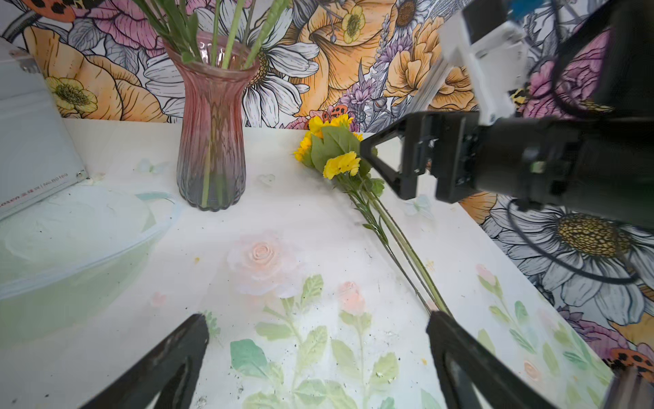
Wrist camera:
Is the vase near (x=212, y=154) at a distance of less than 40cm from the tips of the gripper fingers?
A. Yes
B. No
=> A
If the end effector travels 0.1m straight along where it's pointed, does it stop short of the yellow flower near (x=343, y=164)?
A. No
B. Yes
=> B
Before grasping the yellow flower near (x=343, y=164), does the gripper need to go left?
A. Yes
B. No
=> B
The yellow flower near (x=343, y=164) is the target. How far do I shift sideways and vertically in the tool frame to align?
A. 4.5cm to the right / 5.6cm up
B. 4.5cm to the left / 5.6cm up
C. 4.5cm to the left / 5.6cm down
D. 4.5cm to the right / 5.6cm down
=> D
